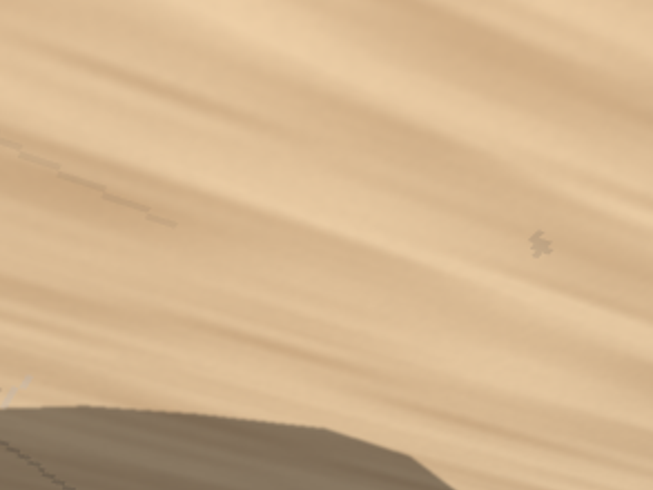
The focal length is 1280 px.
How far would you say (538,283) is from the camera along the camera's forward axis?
8.6 cm

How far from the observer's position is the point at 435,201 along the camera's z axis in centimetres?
7.9

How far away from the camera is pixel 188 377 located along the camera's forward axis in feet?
0.29

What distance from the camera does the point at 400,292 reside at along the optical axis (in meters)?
0.09

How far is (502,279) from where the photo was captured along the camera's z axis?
8.5cm
